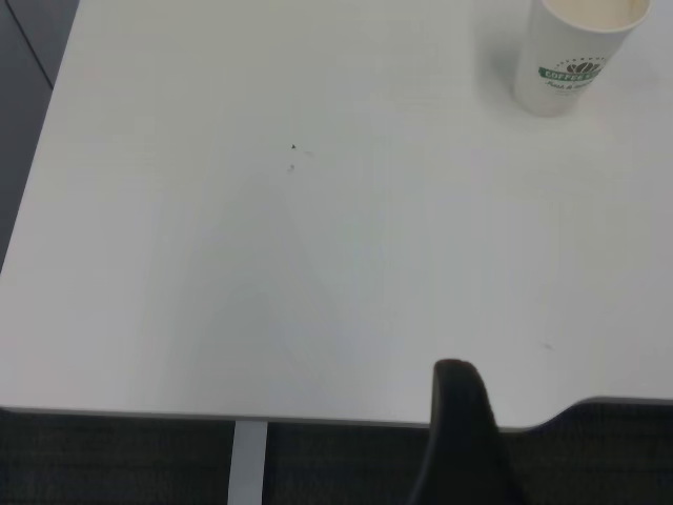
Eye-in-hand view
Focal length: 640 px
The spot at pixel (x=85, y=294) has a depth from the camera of 0.501 m.
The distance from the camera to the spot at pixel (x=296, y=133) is 0.576 m.
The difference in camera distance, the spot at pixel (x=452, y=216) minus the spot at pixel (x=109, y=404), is 0.079 m.
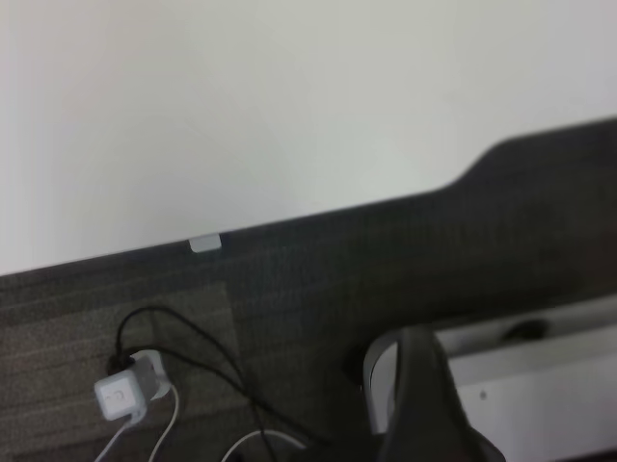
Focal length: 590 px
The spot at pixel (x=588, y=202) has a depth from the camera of 1.306 m.
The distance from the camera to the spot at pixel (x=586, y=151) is 1.306 m.
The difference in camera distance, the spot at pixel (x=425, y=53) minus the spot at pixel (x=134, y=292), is -0.821 m.
